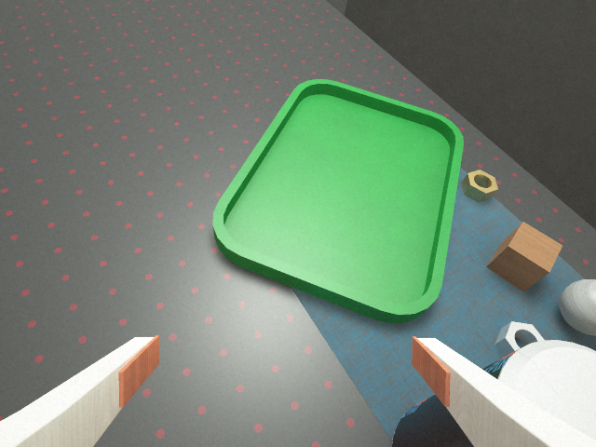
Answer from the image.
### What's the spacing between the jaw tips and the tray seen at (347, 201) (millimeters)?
About 200 millimeters.

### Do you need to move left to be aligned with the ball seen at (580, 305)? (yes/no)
No.

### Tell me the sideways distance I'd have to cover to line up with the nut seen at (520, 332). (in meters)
0.164 meters right.

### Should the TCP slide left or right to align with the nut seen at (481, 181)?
Right.

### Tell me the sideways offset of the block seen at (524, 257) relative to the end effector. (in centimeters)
17.4 centimeters right.

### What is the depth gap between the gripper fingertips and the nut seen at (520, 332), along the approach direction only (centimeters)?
About 11.7 centimeters.

